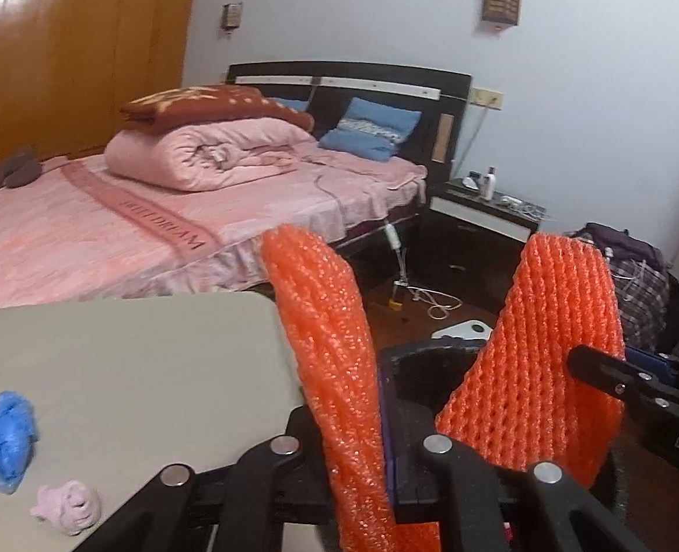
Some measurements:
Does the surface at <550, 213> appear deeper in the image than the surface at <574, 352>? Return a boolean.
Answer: true
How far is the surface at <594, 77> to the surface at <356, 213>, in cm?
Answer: I get 134.3 centimeters.
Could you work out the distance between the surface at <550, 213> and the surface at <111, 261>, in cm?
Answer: Approximately 178.1 centimeters.
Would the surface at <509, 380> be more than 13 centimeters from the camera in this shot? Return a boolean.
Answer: true
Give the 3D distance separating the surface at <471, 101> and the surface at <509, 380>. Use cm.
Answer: It's about 179.5 centimeters.
